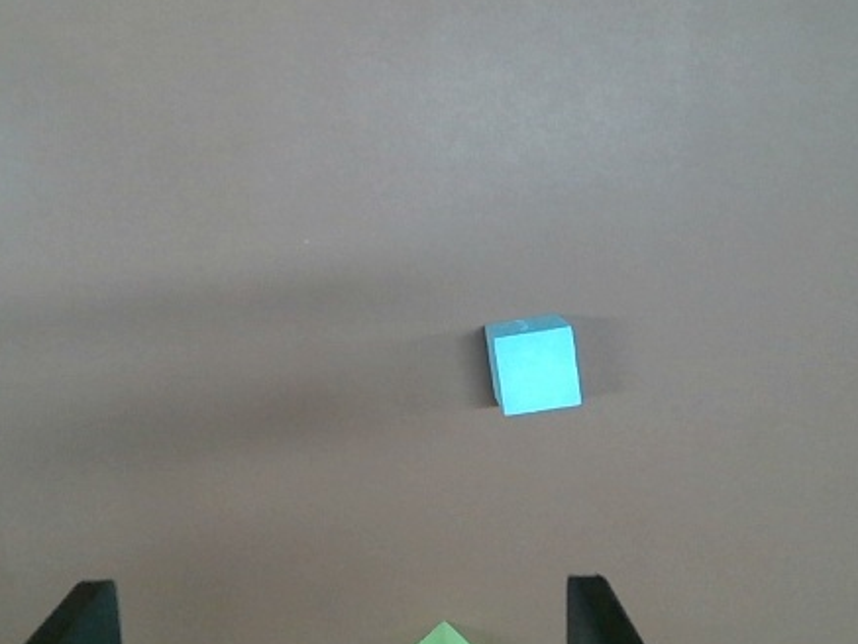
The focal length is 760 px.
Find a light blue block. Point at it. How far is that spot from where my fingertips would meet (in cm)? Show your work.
Where the fingertips would meet: pixel (345, 583), depth ≈ 16.4 cm
Light blue block: pixel (533, 352), depth ≈ 56.0 cm
Forward = object depth - fingertip depth = 56.0 - 16.4 = 39.6 cm
Right of the fingertips ≈ 11.2 cm
Down from the fingertips ≈ -2.7 cm
Distance = √(forward² + right² + down²) = √(39.6² + 11.2² + (-2.7)²) = 41.2 cm
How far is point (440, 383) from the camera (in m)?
0.625
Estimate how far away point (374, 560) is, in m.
0.651
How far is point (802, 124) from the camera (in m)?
0.589
